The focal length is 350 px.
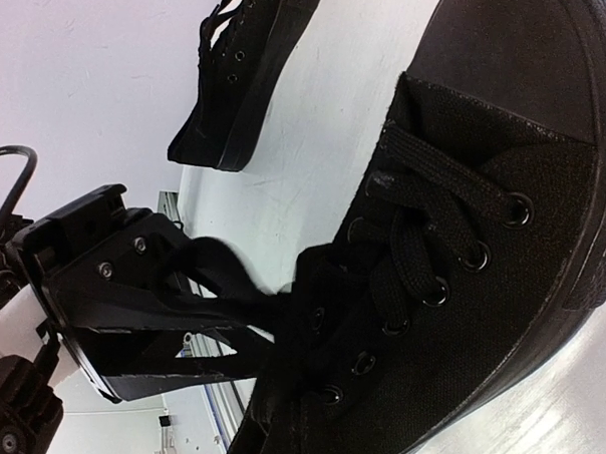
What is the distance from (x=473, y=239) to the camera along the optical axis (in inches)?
3.13

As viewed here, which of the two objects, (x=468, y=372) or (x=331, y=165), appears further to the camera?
(x=331, y=165)

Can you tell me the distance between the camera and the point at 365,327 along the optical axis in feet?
0.326

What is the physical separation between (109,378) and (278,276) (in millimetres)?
154

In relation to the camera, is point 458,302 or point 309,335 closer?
point 458,302

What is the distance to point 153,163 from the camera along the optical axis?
616 millimetres

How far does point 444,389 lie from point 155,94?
609 millimetres

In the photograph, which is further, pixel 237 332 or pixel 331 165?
pixel 331 165

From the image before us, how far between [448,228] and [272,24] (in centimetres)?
22.2

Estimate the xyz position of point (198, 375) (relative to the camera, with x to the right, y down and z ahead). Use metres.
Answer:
(-0.041, 0.058, 0.123)

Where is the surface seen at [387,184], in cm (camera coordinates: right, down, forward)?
(2.4, -1.2, 9.6)

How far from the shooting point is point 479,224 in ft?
0.260

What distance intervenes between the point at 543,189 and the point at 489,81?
2.9 centimetres

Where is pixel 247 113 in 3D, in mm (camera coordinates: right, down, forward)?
(-48, -97, 284)

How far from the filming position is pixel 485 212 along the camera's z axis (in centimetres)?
7.6

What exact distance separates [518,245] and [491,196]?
0.014 metres

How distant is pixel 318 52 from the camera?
0.737ft

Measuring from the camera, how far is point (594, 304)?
0.222 ft

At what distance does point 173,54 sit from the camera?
1.674 ft

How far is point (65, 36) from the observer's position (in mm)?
414

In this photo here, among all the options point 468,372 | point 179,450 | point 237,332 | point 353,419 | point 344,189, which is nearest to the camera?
point 468,372

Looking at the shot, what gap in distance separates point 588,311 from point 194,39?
2.015 ft

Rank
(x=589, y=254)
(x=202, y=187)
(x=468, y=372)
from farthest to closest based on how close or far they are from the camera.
(x=202, y=187), (x=468, y=372), (x=589, y=254)
